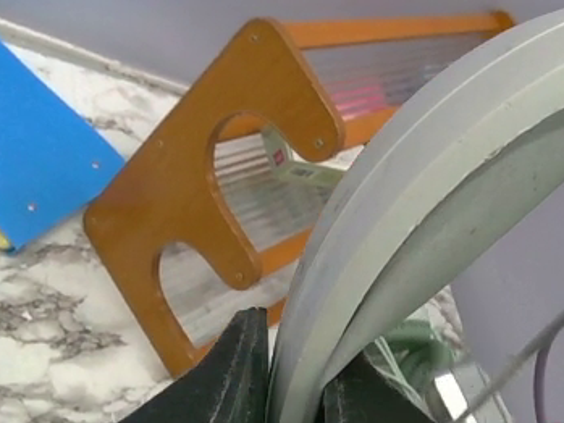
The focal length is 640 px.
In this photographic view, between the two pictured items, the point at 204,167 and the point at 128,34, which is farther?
the point at 128,34

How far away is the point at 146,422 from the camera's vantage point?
8.1cm

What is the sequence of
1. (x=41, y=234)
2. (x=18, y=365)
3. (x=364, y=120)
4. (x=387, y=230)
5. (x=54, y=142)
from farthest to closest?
1. (x=54, y=142)
2. (x=41, y=234)
3. (x=18, y=365)
4. (x=364, y=120)
5. (x=387, y=230)

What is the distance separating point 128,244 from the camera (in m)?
0.594

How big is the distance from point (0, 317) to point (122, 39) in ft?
1.190

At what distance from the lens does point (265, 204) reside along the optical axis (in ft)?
2.600

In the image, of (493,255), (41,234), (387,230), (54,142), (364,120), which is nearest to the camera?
(387,230)

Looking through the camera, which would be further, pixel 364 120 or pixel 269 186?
pixel 269 186

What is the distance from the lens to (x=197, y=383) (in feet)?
0.316

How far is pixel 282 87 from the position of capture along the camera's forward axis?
44.4 cm

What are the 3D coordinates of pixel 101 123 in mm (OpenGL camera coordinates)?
(-198, 96, -714)

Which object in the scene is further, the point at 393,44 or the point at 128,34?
the point at 128,34

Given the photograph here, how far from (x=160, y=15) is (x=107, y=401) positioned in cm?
42.5

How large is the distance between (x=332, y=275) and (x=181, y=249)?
1.985 feet

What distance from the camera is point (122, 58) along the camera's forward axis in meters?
0.781

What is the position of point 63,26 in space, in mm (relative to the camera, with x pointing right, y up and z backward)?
(-241, 204, -727)

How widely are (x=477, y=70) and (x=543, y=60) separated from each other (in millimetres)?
13

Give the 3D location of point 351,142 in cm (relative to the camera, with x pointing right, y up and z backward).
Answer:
(5.0, 4.9, -45.3)

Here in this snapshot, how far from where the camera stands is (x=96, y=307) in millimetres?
599

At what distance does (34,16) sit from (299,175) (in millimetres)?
350

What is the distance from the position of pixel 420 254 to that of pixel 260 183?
2.258 feet

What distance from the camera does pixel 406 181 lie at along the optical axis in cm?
9.7

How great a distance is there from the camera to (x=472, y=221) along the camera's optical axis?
0.105 m
